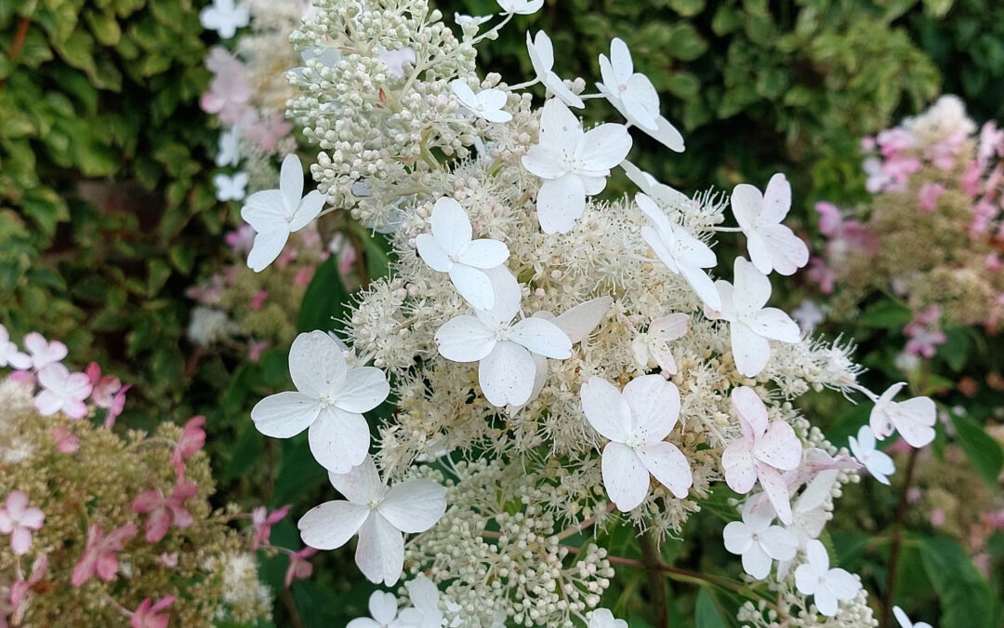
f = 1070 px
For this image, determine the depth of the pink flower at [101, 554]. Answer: 11.5 inches
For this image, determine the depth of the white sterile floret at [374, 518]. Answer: 10.1 inches
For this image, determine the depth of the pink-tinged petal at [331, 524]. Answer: 10.0 inches
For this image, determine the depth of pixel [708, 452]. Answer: 10.1 inches
